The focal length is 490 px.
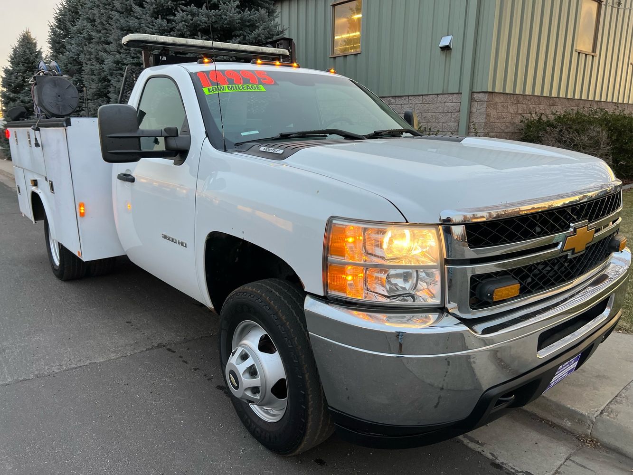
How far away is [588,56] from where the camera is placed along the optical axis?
10750 millimetres

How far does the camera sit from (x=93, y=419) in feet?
9.69

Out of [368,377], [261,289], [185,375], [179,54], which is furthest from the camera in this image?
[179,54]

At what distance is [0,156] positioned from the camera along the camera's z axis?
20.8m

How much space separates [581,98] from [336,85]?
30.1 feet

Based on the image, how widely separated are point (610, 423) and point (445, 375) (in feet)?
5.14

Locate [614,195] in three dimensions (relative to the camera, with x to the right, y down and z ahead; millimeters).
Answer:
(1597, -225, 2643)

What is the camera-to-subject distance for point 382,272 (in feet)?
6.39

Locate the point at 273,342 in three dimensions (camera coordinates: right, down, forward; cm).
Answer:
(-20, 50, 236)

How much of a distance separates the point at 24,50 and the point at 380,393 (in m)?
22.3

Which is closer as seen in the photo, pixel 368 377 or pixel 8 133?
pixel 368 377

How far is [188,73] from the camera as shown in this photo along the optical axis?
336 centimetres

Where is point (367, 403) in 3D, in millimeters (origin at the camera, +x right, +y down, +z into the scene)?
(208, 674, 1995)

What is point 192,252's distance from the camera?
302 centimetres

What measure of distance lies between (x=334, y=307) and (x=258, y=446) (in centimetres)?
119

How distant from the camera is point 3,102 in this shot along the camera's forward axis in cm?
1984

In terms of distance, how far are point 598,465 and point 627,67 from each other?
1263 cm

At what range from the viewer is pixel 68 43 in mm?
14164

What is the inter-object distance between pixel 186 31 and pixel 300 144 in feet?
22.1

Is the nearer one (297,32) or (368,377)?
(368,377)

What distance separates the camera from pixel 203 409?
3.08 metres

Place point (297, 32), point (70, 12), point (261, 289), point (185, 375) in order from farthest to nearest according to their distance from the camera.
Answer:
point (70, 12), point (297, 32), point (185, 375), point (261, 289)

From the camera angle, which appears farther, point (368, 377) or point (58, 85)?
point (58, 85)
